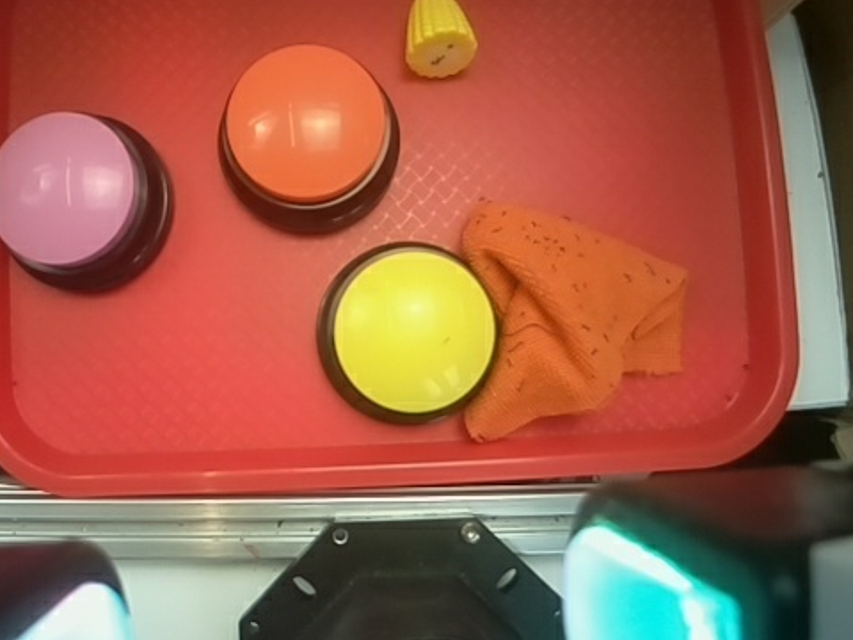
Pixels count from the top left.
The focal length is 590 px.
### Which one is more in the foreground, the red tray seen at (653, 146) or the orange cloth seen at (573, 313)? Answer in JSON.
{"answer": "orange cloth"}

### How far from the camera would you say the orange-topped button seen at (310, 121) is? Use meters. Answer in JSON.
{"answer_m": 0.259}

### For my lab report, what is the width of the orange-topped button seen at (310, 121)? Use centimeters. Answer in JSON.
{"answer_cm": 7.4}

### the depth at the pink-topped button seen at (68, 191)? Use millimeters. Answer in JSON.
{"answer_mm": 260}

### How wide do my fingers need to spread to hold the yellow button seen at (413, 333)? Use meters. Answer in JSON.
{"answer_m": 0.081}

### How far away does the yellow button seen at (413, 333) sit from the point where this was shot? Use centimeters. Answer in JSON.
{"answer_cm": 25.7}

